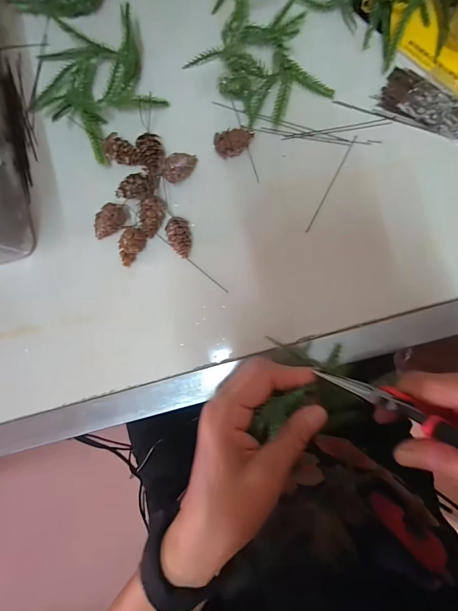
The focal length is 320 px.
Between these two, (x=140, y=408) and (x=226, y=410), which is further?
(x=140, y=408)

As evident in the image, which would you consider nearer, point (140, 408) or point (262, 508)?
point (262, 508)

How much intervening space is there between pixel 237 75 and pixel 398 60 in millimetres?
147

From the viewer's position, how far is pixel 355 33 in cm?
29.1

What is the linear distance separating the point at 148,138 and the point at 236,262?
138 millimetres

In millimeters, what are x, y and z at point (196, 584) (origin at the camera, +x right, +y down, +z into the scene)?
(-21, 174, 203)

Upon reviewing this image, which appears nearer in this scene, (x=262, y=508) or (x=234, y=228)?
(x=262, y=508)

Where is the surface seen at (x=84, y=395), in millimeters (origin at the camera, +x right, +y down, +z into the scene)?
(-137, 85, 303)

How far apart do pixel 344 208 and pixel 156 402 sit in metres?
0.244

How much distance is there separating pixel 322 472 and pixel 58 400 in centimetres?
27.7

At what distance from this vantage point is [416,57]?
28.7 cm

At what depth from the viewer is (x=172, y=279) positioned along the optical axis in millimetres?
300

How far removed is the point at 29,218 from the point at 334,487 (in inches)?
15.70

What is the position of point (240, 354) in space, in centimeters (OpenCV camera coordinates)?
(1.0, 4.3, 28.5)

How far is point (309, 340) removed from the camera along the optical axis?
0.286 meters

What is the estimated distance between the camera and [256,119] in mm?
292

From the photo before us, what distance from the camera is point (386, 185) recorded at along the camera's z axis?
28.3 centimetres

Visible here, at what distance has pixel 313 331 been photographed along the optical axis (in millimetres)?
286

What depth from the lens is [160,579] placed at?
20.3 cm

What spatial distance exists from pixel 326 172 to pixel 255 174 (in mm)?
65

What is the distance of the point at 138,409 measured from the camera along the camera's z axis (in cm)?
29.2
